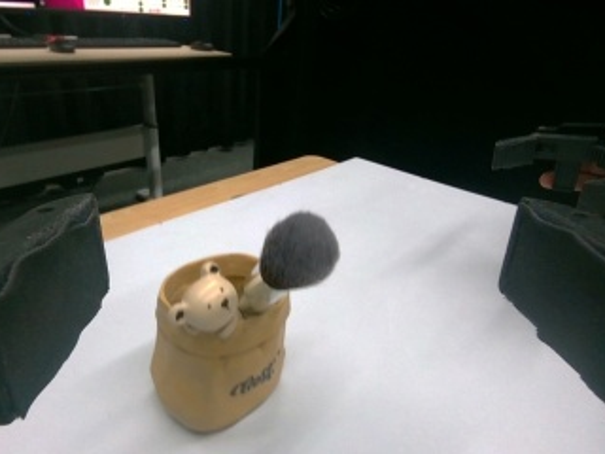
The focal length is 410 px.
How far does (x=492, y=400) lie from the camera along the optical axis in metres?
0.286

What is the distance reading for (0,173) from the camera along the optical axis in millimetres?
1439

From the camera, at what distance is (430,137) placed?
3.986ft

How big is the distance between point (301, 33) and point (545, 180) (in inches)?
46.58

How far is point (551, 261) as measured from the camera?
0.259 feet

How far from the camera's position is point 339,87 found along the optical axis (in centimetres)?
142.9

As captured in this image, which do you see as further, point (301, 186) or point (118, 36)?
point (118, 36)

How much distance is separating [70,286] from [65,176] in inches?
87.30

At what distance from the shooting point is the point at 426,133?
1.222 m

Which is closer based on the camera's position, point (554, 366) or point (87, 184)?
point (554, 366)

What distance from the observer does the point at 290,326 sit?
1.090 feet

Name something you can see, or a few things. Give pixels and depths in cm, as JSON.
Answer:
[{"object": "pot", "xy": [216, 366], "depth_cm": 21.6}, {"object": "makeup brush", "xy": [295, 256], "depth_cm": 15.9}]

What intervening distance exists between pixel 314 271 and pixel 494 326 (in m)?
0.259

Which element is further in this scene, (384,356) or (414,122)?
(414,122)

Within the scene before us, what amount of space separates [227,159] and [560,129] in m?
2.352

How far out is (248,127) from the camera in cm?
278.7

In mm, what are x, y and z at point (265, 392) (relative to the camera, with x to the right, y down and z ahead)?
(-23, 102, 252)

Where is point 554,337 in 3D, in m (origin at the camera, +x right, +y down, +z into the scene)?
(0.046, 0.020, 0.079)
